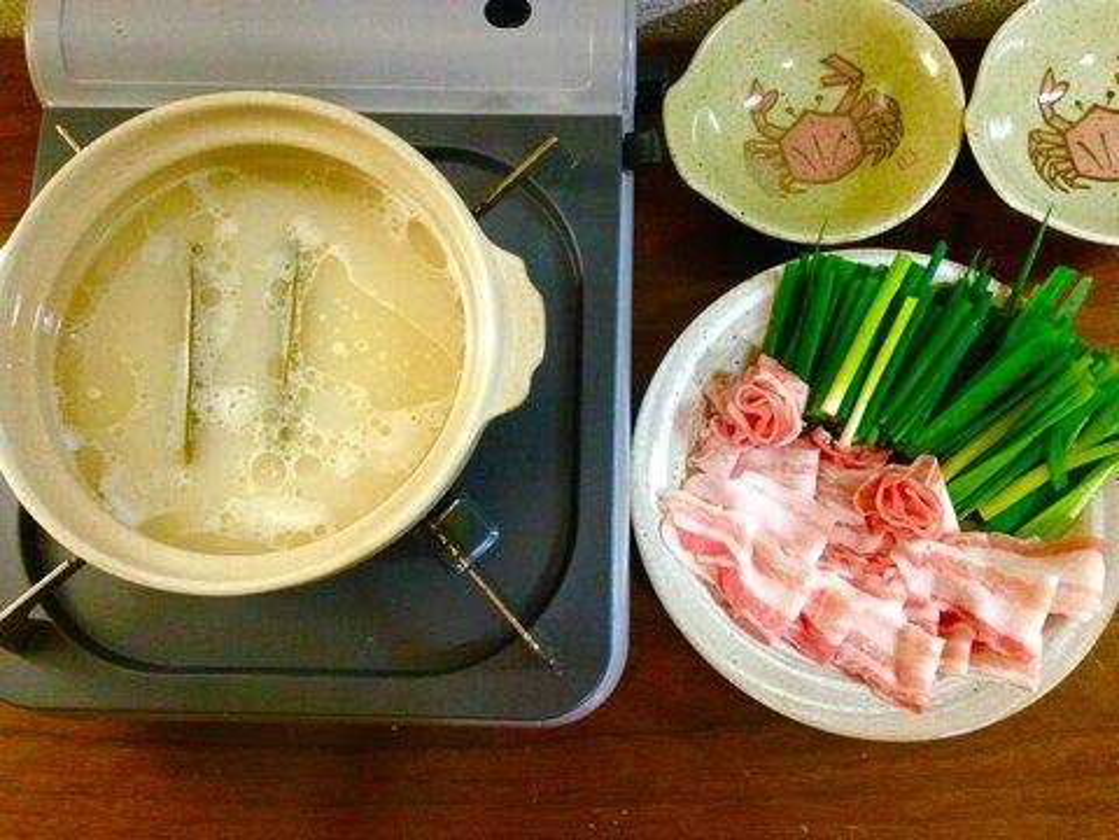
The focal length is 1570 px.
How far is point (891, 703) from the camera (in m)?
0.814
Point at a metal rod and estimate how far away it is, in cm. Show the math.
Position in the image: (511, 619)
Edge pixels: (467, 570), (556, 666)
Size in the image = √((556 − 467)² + (666 − 570)²) = 131 px
Actual size ≈ 6.1 cm
Depth = focal length × actual size / size in the image = 1570 × 6.1 / 131 = 73.1 cm
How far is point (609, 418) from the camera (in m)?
0.766
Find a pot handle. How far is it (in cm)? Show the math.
Position in the image: (516, 332)
Edge pixels: (511, 409), (518, 257)
Size in the image = √((518 − 511)² + (409 − 257)²) = 152 px
Actual size ≈ 6.8 cm
Depth = focal length × actual size / size in the image = 1570 × 6.8 / 152 = 70.2 cm
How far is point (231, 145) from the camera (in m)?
0.728
